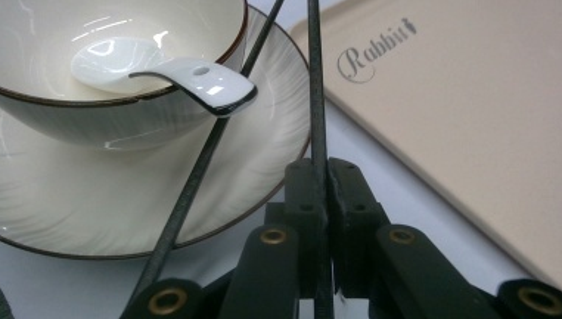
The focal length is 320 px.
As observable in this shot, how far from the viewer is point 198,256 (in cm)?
15.5

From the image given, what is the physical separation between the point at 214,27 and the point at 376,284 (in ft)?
0.464

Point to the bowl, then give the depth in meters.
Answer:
(124, 114), 0.113 meters

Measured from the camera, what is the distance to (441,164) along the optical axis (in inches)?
8.00

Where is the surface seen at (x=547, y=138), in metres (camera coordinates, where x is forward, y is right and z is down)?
(0.229, 0.196, -0.016)

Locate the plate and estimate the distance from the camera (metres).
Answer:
[257, 127], 0.190 metres

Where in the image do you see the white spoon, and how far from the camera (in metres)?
(174, 73), 0.109 metres

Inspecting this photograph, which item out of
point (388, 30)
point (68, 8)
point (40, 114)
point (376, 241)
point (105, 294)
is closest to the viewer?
point (376, 241)

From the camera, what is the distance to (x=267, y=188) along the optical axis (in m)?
0.150

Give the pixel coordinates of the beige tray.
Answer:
(493, 121)

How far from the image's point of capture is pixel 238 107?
9.5 centimetres

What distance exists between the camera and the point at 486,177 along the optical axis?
203 mm

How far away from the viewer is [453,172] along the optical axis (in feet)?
0.660

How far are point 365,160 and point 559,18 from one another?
0.964 ft

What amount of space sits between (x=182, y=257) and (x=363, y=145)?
0.415 feet

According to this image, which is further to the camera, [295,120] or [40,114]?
[295,120]

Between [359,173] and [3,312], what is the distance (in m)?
0.156

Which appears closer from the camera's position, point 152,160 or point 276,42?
point 152,160

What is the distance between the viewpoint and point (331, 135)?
8.09 inches

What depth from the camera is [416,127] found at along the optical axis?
0.707 ft

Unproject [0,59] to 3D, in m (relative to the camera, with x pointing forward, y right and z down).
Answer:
(0.138, -0.119, -0.042)
